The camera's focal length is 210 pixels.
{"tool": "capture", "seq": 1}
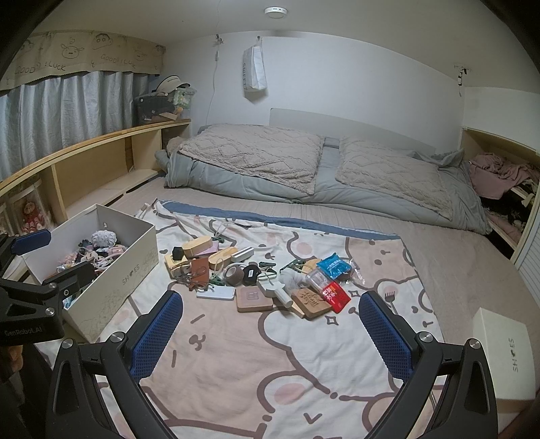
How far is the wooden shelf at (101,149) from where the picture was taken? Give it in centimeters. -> 77.8cm.
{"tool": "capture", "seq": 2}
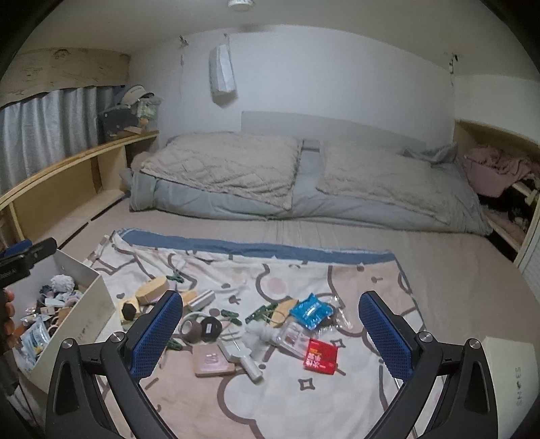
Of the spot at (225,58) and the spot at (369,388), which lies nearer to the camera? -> The spot at (369,388).
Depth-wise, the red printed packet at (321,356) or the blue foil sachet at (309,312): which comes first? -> The red printed packet.
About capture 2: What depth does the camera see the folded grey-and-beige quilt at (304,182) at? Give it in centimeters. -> 86.6cm.
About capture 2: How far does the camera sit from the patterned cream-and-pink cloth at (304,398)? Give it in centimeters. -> 25.7cm.
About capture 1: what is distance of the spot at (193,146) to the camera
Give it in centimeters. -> 91.3cm.
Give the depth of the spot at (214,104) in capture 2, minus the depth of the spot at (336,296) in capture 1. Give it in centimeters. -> 57.4cm.
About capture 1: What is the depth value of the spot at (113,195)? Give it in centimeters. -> 73.6cm.
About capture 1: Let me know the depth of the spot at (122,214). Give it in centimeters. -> 45.5cm.
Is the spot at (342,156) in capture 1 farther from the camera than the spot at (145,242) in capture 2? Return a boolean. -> True
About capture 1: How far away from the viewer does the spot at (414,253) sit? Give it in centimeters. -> 61.7cm.
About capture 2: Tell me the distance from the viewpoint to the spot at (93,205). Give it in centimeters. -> 76.6cm.
